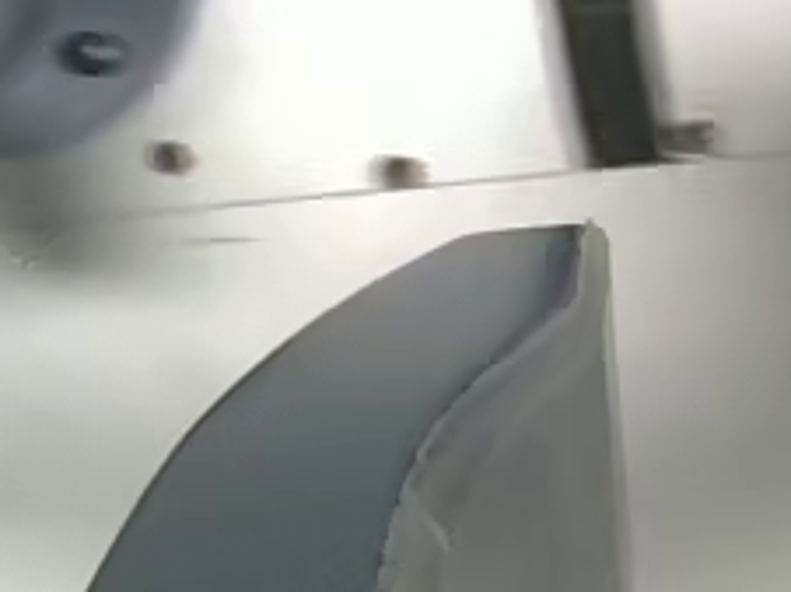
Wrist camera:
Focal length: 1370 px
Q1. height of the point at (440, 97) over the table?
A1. ~0.0 inches

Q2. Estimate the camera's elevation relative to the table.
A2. ~10.2 inches

